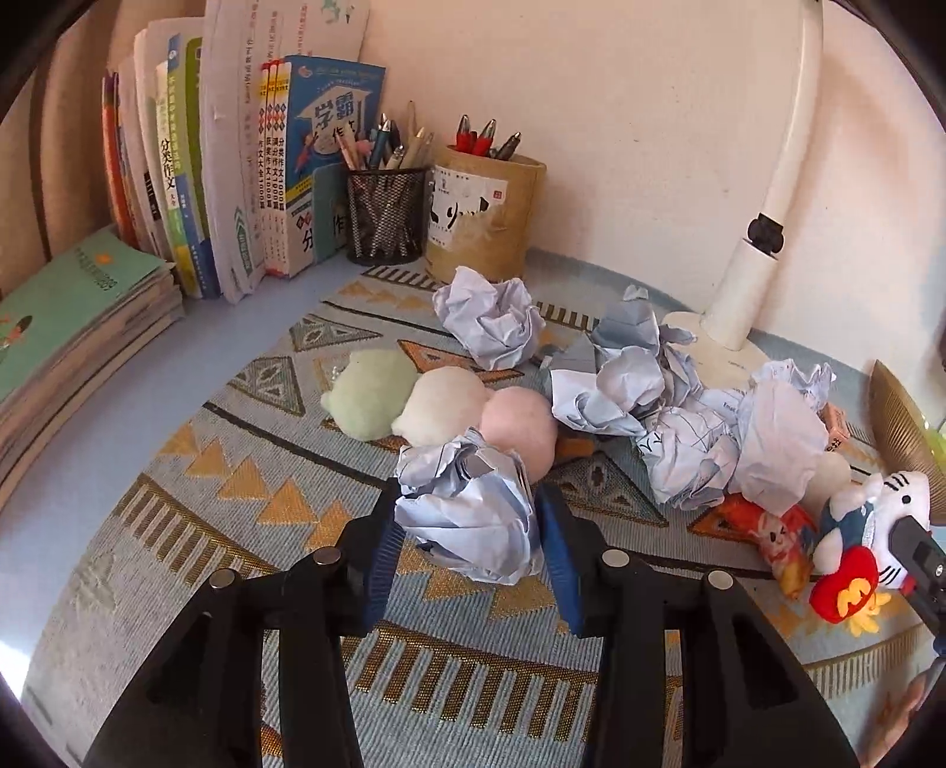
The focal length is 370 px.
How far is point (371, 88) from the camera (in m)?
0.27
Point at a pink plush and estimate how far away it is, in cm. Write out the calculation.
Position in the image: (517, 419)
Edges: (492, 397), (554, 456)
Apparent size = √((554 − 492)² + (456 − 397)²) = 86 px
Real size ≈ 4.1 cm
Depth = focal length × real size ÷ apparent size = 370 × 4.1 ÷ 86 = 17.6 cm
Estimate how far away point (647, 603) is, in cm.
6.1
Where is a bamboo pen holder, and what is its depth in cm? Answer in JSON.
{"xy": [484, 198], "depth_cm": 25.4}
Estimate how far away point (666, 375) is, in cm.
18.4
